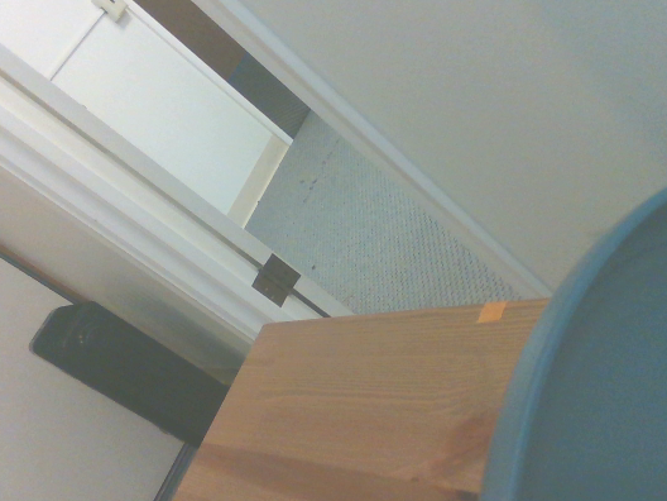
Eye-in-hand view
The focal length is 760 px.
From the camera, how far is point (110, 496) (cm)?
From the viewpoint of this photo, point (110, 496) is 228.7 cm away.
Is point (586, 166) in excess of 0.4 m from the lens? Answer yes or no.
yes
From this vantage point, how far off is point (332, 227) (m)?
The camera is separated from point (332, 227) by 2.614 m.
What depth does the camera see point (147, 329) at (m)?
The camera sees point (147, 329) at a depth of 2.376 m.
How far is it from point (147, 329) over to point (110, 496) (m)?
The distance separating point (147, 329) and point (110, 496) is roughly 0.503 m.
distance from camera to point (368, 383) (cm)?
Point (368, 383) has a depth from the camera of 58.2 cm.
